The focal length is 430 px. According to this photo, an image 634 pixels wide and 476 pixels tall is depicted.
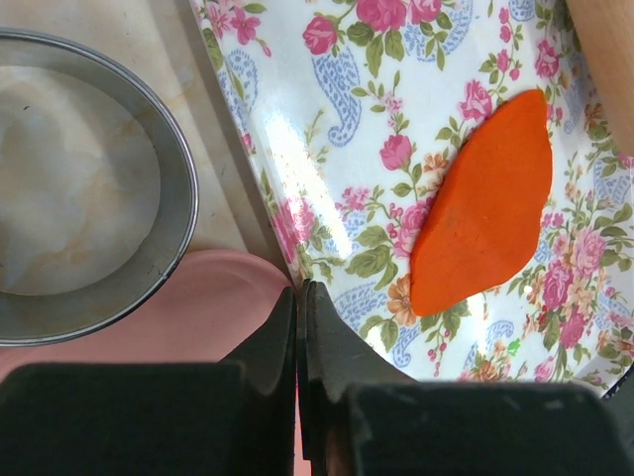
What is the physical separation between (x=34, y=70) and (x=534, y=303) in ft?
0.835

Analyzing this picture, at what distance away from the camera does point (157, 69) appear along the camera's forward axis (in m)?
0.129

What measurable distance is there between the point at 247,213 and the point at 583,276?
22.4 cm

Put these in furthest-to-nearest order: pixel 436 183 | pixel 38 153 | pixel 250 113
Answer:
pixel 436 183 → pixel 250 113 → pixel 38 153

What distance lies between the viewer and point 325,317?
11.2cm

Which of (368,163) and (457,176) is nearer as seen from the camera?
(368,163)

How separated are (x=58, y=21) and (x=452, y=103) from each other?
0.486ft

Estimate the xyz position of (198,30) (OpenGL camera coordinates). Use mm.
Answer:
(-37, 65, -132)

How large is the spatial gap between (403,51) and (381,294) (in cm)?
10.0

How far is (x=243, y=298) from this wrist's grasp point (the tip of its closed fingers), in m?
0.022

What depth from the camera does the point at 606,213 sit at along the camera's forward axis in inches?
10.27

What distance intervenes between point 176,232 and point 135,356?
0.046 m

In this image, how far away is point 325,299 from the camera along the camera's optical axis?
130 millimetres

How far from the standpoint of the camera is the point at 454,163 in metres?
0.192

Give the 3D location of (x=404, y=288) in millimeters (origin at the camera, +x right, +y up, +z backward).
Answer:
(39, -22, -193)

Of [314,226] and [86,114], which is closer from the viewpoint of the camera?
[86,114]

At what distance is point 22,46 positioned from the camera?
0.106 metres

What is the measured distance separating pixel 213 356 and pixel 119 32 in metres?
0.108

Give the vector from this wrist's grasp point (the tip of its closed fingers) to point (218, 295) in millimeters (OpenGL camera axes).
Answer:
(-29, 0, 4)

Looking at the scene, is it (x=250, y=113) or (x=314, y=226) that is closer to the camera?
(x=250, y=113)

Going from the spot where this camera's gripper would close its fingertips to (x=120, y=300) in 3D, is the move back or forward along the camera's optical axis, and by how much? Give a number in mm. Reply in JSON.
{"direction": "back", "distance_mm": 33}

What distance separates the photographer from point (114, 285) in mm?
124

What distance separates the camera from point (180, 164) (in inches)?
4.85

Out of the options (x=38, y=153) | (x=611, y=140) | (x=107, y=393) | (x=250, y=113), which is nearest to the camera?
(x=107, y=393)

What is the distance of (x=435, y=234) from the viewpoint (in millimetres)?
190

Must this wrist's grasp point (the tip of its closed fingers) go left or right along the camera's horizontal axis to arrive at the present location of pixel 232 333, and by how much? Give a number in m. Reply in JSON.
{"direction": "left", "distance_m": 0.026}

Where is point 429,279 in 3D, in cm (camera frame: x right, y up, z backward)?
(5.1, -1.9, -19.5)
